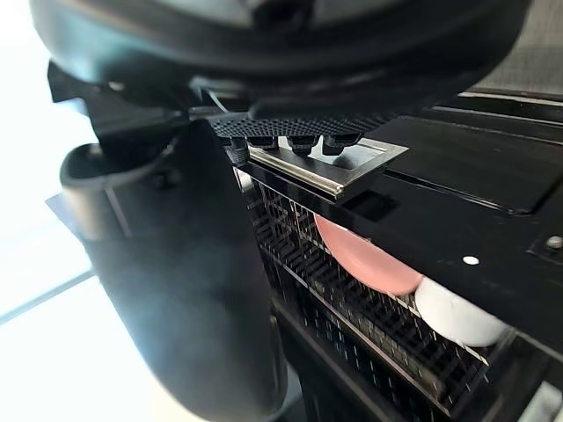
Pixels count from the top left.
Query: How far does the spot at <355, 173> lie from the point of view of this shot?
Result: 145 millimeters
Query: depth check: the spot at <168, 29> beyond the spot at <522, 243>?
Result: No
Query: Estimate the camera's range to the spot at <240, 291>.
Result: 71 millimeters
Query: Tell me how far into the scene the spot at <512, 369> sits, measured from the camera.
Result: 244 millimeters
